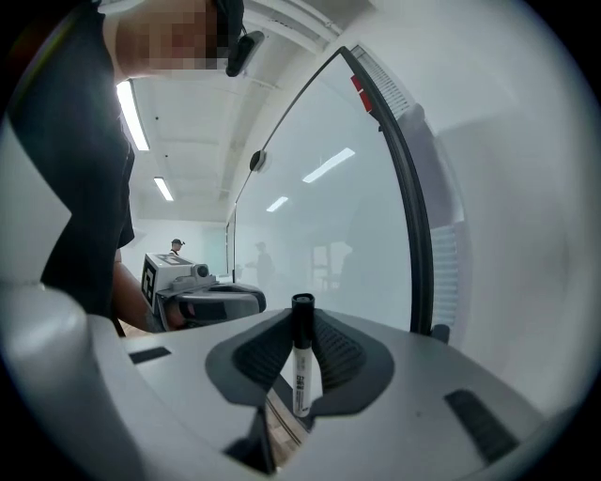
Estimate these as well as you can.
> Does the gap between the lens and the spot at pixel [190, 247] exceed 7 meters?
no
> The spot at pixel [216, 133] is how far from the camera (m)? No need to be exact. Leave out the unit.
2.1
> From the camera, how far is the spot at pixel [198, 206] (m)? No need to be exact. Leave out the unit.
4.3
